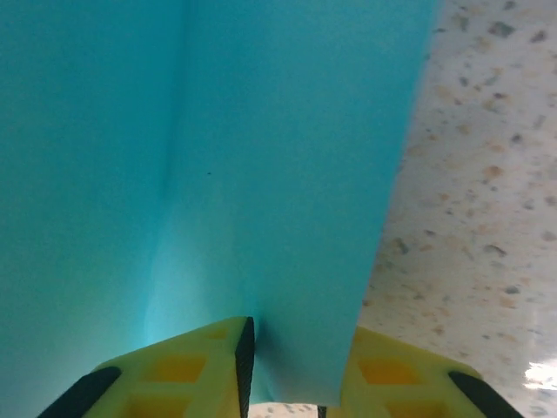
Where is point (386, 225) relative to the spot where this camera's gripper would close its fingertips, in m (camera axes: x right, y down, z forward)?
(0.029, -0.029, 0.001)

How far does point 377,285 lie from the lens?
97mm

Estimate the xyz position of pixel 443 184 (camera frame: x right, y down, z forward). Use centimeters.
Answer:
(4.2, -0.6, 8.6)

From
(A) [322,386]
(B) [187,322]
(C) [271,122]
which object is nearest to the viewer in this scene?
(A) [322,386]

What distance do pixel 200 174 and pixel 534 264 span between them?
9.6 centimetres

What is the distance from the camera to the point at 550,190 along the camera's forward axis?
0.254 feet

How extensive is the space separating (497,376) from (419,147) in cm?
6.3

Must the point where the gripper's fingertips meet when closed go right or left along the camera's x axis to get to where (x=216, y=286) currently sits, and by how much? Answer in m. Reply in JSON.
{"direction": "left", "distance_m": 0.022}

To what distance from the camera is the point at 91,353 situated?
4.94 inches

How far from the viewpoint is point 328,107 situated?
87mm

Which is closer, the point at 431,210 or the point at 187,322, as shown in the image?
the point at 431,210

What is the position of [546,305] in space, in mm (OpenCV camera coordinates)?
(65, 23, 81)

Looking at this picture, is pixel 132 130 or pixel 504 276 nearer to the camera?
pixel 504 276

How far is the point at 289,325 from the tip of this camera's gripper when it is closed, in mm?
9

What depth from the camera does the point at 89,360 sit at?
0.412 feet

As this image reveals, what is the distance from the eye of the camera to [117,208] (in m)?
0.114

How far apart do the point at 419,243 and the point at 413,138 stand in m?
0.028

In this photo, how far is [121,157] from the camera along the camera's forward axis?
0.108 metres

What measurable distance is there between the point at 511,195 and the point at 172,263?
0.350 ft

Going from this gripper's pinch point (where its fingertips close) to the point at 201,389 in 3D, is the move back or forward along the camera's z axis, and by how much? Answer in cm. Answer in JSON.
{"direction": "back", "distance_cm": 3.6}

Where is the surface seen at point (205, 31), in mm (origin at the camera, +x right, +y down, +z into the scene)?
(-22, -54, 103)

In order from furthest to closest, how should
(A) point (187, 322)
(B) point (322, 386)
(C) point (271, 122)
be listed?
(A) point (187, 322), (C) point (271, 122), (B) point (322, 386)

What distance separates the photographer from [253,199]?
102mm

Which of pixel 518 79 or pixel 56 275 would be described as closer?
pixel 518 79

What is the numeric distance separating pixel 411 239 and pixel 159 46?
0.094 meters

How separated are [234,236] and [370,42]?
0.066 meters

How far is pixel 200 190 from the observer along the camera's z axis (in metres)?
0.114
